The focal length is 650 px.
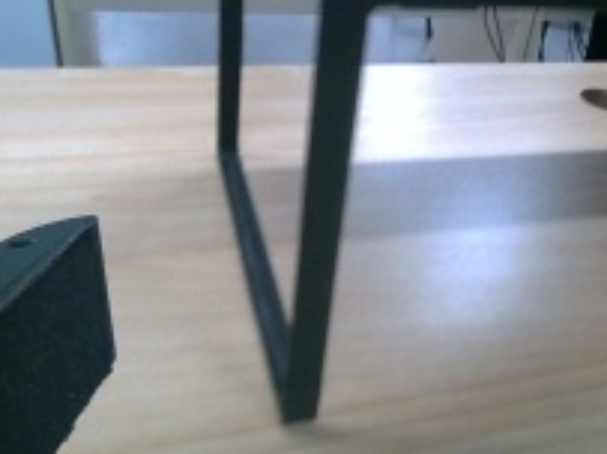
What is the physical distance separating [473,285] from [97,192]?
0.163m

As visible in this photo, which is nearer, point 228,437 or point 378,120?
point 228,437

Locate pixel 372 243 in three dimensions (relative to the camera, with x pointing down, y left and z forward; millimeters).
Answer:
(7, -29, 266)

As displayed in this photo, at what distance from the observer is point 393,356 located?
0.704ft

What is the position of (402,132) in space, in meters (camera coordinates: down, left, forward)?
(-0.052, -0.054, 0.351)

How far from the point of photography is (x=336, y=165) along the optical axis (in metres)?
0.138

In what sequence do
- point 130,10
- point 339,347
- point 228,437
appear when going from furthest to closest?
1. point 130,10
2. point 339,347
3. point 228,437

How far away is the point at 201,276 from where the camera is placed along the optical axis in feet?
0.798

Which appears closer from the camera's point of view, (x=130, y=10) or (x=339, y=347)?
(x=339, y=347)

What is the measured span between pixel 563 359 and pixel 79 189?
0.678ft

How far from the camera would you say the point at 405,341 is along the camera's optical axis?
220 millimetres

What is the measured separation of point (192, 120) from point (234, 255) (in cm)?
11.9

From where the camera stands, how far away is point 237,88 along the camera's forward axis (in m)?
0.294

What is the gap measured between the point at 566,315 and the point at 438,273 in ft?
0.164

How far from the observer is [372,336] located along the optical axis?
222mm

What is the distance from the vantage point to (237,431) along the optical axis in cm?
18.8

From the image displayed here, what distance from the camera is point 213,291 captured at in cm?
23.6

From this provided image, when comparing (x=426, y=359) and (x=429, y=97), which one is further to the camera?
(x=429, y=97)

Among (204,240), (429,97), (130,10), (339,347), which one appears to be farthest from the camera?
(130,10)

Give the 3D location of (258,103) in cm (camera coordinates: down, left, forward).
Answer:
(-7.1, 2.5, 37.0)

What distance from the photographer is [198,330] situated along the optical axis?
220 mm

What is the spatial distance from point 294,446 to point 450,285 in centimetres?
9.3

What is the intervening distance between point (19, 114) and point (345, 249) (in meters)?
0.193
